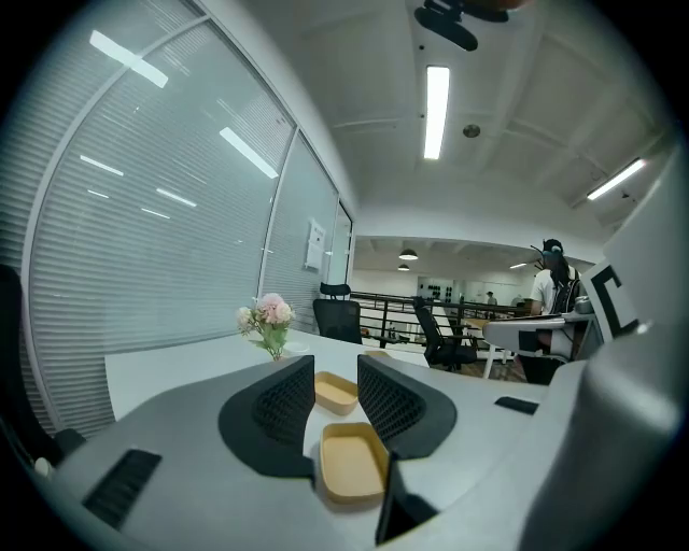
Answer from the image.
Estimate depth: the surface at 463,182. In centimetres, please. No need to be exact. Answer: About 250 cm.
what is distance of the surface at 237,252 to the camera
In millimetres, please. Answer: About 796 mm.
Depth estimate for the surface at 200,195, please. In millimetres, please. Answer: About 553 mm.
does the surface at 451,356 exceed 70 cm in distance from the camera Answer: Yes.
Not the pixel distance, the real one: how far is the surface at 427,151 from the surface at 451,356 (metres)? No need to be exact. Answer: About 2.42 m.
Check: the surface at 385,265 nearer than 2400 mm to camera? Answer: No.
